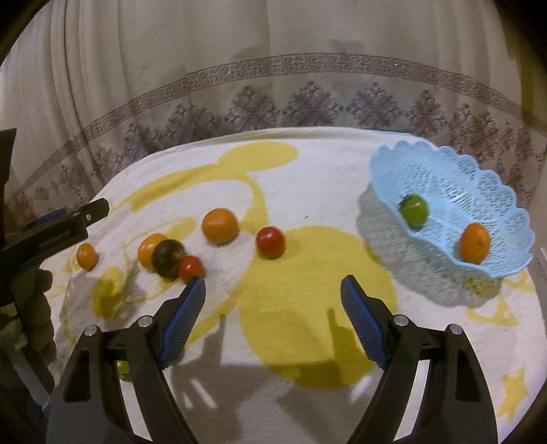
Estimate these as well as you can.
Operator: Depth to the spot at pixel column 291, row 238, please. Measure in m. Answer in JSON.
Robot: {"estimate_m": 0.216}
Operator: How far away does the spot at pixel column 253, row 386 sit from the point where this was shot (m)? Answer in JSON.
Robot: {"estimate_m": 0.117}
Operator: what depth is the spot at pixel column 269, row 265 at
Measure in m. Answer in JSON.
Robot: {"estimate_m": 0.197}
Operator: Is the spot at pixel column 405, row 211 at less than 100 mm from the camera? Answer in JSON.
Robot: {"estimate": false}
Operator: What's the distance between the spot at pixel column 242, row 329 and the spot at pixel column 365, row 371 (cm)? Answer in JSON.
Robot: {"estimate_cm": 10.1}
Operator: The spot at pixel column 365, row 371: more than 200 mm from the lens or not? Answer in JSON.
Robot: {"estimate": false}
